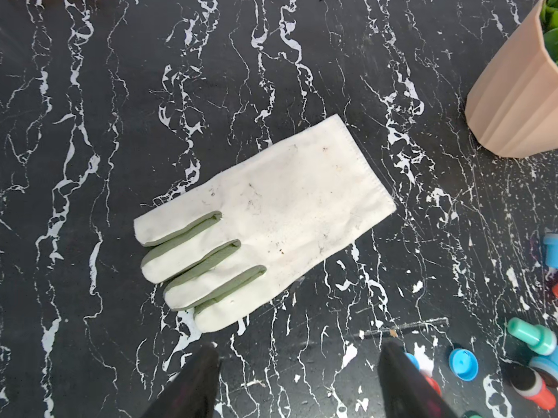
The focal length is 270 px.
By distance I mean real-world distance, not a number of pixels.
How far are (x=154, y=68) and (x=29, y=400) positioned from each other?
334 millimetres

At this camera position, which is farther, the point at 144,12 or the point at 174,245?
the point at 144,12

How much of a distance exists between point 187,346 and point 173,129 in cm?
21.8

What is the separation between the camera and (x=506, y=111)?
0.26m

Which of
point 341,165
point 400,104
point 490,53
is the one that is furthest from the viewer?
point 490,53

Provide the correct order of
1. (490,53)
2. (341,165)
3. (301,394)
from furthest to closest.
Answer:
(490,53)
(341,165)
(301,394)

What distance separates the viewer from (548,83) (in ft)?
0.70

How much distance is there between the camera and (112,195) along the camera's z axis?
30.5 centimetres

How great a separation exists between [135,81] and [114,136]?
69 millimetres

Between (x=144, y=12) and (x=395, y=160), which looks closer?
(x=395, y=160)

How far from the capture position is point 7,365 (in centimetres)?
26.8

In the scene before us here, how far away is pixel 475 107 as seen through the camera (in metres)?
0.31

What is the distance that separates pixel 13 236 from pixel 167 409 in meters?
0.33

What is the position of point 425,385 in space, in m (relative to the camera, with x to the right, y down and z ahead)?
(0.039, 0.044, 0.071)

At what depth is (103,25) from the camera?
1.170 ft

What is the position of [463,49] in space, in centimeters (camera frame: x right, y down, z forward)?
(25.9, -20.9, 35.8)

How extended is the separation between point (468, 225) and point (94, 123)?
1.443ft

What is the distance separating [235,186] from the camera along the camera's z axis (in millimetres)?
299

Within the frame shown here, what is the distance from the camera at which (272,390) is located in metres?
0.26

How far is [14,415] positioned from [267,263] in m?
0.25

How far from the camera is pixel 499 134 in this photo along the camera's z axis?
28.4 centimetres

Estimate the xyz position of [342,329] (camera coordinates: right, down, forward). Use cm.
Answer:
(6.6, 11.4, 27.4)

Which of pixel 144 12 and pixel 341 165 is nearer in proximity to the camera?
pixel 341 165
